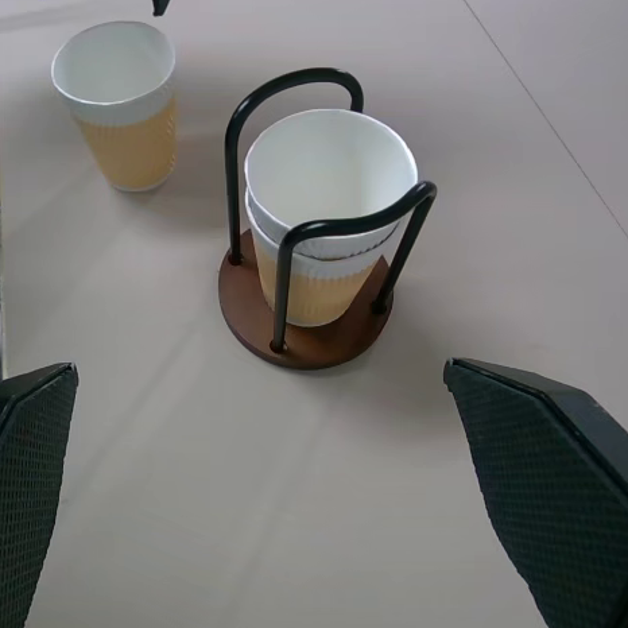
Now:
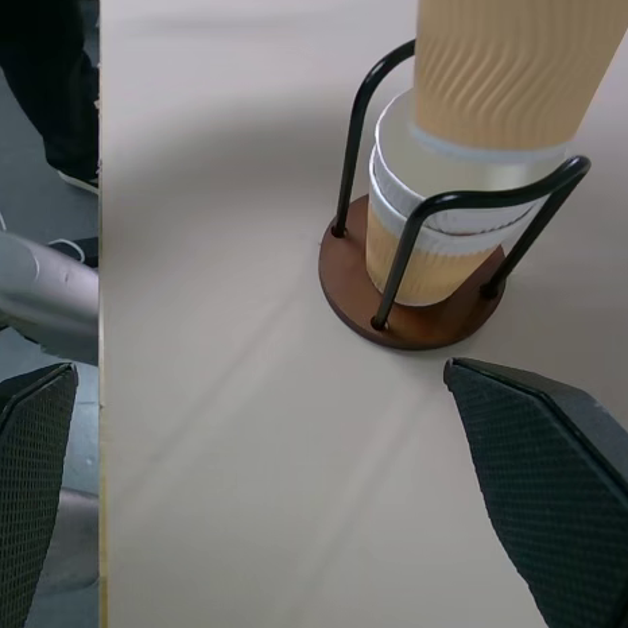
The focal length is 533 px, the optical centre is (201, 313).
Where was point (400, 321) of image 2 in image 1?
[298, 342]
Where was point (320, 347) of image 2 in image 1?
[224, 375]
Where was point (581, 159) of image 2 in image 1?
[427, 184]
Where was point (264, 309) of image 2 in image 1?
[168, 342]
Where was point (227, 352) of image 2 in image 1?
[133, 389]
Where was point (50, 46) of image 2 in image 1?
out of view
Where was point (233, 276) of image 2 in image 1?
[136, 312]
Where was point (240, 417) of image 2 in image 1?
[150, 453]
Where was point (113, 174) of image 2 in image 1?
[11, 218]
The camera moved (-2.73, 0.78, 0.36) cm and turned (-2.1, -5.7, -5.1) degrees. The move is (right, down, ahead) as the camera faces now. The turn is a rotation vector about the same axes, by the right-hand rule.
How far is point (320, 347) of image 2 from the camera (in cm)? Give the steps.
Same point in image 1: (224, 375)
Lens distortion: small
Without the rotation = (224, 375) rotated by (2.1, 5.7, 5.1) degrees = (272, 360)
Disparity in x = 272 - 320 = -48 px
Pixels from centre = 272 - 201 = 71 px
Depth = (focal length * move right - pixels from centre * move ahead) / disparity = (533 * (-2.73) - 71 * 0.36) / (-48) = (-1455.09 - 25.56) / (-48) = -1480.65 / (-48) = 30.8 cm
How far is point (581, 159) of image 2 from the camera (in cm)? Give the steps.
Same point in image 1: (427, 184)
Lens distortion: too large to triangulate
Depth by eye: about 19.0 cm
